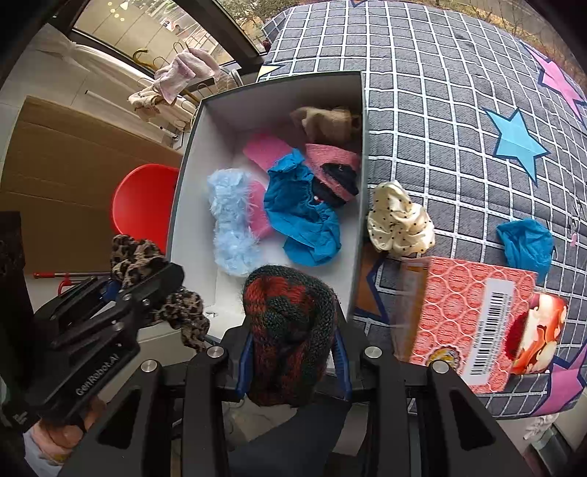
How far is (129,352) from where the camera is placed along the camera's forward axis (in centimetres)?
8.3

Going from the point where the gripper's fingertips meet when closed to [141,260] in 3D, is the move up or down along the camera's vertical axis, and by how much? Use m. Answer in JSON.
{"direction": "up", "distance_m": 0.031}

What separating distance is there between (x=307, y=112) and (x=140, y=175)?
1.965 ft

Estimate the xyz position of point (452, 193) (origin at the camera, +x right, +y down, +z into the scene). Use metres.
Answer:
(0.187, -0.069, 0.217)

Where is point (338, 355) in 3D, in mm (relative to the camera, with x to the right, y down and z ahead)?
(17, 41, 82)

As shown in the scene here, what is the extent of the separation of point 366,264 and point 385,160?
129 mm

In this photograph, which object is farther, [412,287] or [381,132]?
[381,132]

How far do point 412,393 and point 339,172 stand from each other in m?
0.210

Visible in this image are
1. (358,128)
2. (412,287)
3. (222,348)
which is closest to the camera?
(222,348)

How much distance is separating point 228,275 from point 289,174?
6.51 inches

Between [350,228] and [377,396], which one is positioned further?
[350,228]

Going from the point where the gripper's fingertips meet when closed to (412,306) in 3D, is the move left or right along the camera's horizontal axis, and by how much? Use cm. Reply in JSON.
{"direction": "right", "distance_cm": 7.3}

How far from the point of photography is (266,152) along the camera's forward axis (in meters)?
0.278

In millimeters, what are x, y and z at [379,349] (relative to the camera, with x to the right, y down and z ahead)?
(33, 38, 78)

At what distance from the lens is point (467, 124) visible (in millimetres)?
202

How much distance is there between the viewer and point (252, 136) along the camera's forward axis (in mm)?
309

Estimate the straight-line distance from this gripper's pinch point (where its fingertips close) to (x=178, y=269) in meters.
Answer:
0.089

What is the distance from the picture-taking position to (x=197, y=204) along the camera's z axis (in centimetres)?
26.5

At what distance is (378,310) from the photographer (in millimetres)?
244

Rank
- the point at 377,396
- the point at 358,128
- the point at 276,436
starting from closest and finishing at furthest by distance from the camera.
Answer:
1. the point at 377,396
2. the point at 358,128
3. the point at 276,436

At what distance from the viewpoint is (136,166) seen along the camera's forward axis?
0.655m

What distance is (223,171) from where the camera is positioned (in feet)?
0.777

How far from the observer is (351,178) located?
22.7 centimetres

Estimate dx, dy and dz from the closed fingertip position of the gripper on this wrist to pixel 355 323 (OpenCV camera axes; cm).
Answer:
(6.9, 4.9, 12.3)

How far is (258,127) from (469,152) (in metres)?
0.302

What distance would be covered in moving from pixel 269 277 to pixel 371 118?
0.271 metres

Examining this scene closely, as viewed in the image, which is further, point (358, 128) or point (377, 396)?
point (358, 128)
